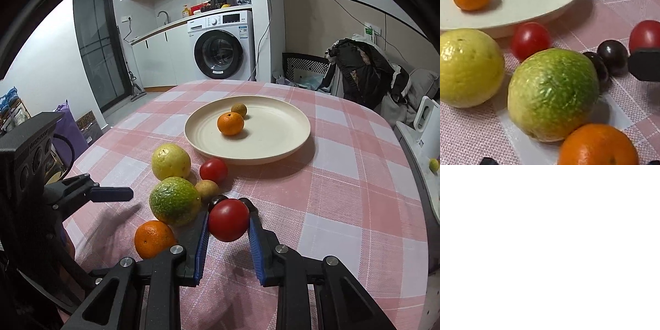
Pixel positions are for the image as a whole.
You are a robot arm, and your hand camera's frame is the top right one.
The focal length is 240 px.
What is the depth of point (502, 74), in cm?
13.6
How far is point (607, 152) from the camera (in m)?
0.104
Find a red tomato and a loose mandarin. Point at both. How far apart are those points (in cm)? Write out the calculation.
Red tomato: pixel (531, 40), depth ≈ 15.8 cm
Loose mandarin: pixel (598, 163), depth ≈ 10.1 cm
Offset across the image ≈ 7.8 cm
Depth offset = 15.8 - 10.1 = 5.7 cm
Distance = √(offset across the image² + depth offset²) = √(7.8² + 5.7²) = 9.7 cm
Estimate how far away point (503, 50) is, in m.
0.185
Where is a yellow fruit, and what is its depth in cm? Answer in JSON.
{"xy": [463, 68], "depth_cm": 11.7}
